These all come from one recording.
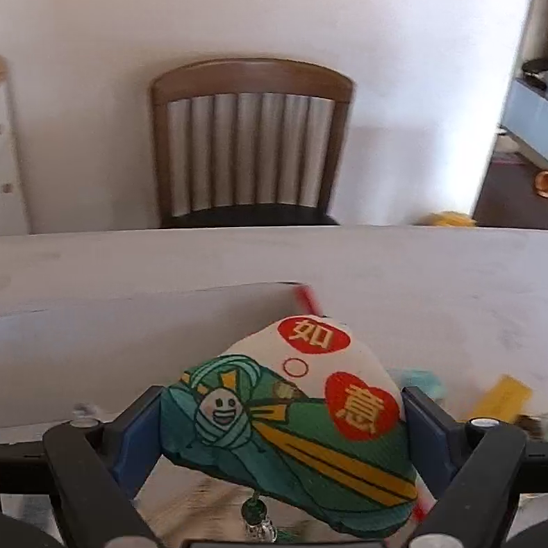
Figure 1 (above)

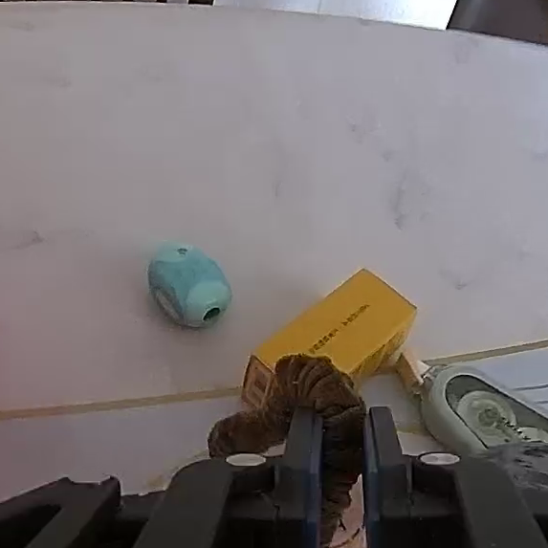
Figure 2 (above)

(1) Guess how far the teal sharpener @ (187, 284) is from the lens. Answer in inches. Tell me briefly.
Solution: It's roughly 11.3 inches from the lens.
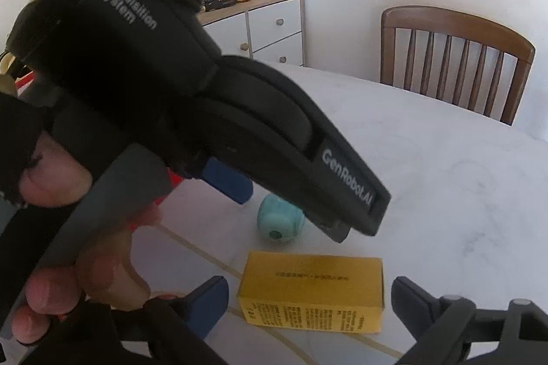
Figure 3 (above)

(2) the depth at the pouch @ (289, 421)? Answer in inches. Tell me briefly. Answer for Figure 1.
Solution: Depth: 5.0 inches.
